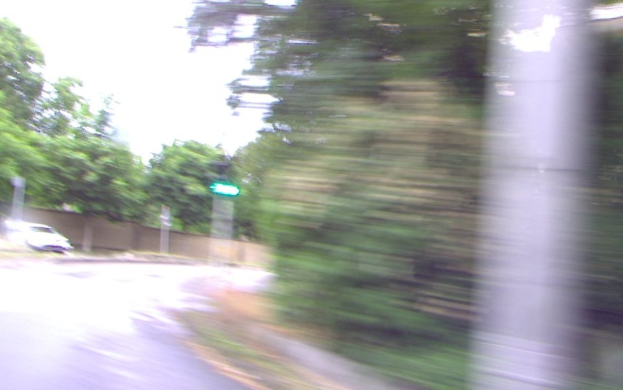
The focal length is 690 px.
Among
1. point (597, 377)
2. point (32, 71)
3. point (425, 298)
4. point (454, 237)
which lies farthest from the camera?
point (32, 71)

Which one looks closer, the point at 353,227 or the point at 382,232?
the point at 382,232

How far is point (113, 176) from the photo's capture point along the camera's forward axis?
143 feet

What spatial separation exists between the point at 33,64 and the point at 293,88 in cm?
6468

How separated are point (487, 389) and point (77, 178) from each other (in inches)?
1632

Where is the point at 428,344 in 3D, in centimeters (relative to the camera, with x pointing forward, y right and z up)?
(583, 101, -124)

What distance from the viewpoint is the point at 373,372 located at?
6.46 meters

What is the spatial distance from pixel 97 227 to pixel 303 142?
4241 centimetres

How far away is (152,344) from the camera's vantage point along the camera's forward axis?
9.29m

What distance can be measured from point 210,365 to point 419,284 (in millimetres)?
3023

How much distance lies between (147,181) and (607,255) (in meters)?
44.1

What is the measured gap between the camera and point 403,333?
6202 millimetres

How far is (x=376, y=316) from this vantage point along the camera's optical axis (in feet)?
20.9

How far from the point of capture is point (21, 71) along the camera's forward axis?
64207mm

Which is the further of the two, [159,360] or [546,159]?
[159,360]

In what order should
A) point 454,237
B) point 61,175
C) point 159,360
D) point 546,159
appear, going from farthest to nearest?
point 61,175, point 159,360, point 454,237, point 546,159

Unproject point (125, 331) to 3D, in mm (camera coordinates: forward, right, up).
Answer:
(10017, -2615, -1873)

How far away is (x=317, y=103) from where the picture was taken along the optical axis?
7.38 metres

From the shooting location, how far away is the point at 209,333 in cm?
977

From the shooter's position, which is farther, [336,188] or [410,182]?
[336,188]

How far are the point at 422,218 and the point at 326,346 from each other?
236cm

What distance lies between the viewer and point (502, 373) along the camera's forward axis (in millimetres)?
4730

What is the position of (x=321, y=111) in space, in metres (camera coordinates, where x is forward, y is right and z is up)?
(7.28, 0.12, 0.82)
